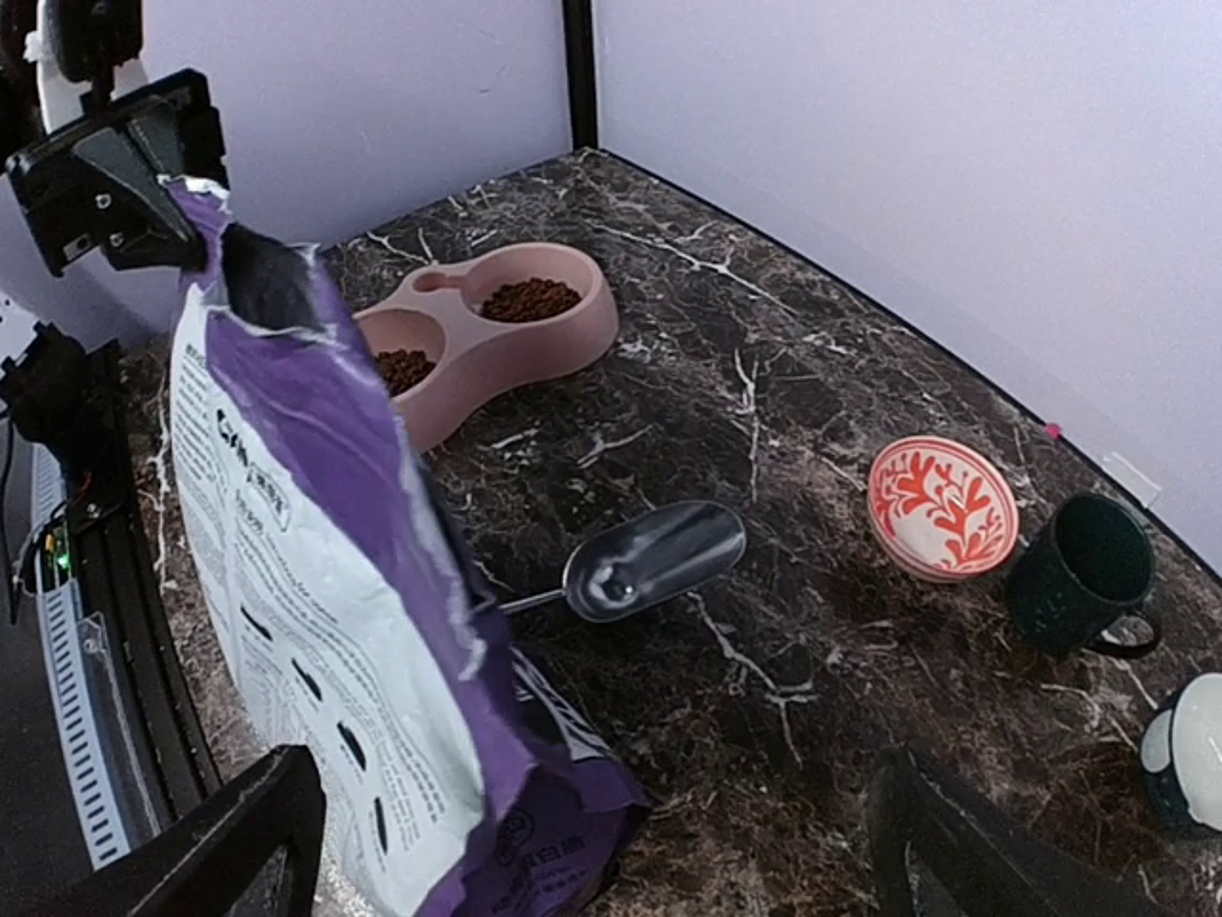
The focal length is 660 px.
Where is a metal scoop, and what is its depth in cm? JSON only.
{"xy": [673, 549], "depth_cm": 40.2}
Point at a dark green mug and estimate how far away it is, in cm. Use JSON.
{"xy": [1072, 591], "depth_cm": 32.4}
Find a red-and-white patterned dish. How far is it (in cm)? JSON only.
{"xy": [944, 511], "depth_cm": 43.7}
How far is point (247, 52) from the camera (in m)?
0.564
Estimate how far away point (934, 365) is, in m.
0.563
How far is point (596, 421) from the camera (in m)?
0.533
